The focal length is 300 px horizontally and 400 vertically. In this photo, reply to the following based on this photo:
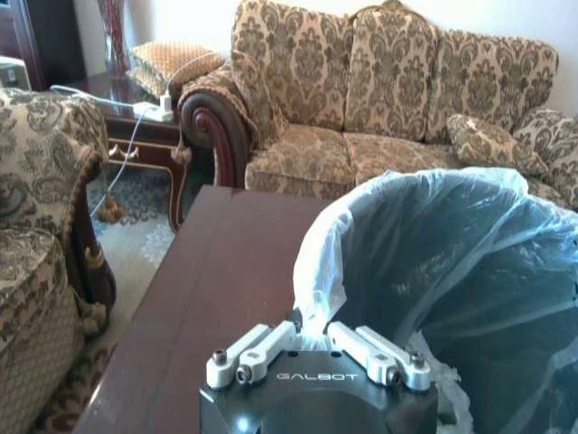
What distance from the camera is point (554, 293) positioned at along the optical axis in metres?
0.227

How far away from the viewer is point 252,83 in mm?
1469

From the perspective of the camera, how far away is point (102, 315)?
3.536 ft

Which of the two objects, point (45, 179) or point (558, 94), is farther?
point (558, 94)

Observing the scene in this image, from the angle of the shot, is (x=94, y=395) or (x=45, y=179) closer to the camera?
(x=94, y=395)

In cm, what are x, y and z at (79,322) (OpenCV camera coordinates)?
(-76.9, 27.6, 104.8)

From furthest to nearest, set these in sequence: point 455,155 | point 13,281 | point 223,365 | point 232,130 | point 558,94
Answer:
point 558,94
point 455,155
point 232,130
point 13,281
point 223,365

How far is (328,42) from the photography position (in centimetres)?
184.9

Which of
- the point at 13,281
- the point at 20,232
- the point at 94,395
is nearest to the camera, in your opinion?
the point at 94,395

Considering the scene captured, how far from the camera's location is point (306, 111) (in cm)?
190.5

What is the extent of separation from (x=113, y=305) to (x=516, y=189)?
1.401 meters

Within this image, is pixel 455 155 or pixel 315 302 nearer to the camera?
pixel 315 302

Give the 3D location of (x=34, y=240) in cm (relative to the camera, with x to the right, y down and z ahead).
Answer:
(-74.7, 4.3, 84.4)

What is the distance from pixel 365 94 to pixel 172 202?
129.0cm

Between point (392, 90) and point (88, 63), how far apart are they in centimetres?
223.6

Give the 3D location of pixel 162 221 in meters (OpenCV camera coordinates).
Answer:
(-0.808, 0.004, 1.810)

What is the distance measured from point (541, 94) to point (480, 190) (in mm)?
2273

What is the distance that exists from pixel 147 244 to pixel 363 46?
1.584 meters

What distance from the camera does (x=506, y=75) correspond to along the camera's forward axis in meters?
1.849

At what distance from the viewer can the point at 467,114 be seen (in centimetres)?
189.2

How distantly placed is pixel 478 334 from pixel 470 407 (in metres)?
0.057

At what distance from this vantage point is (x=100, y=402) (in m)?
0.471

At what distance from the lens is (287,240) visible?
864mm
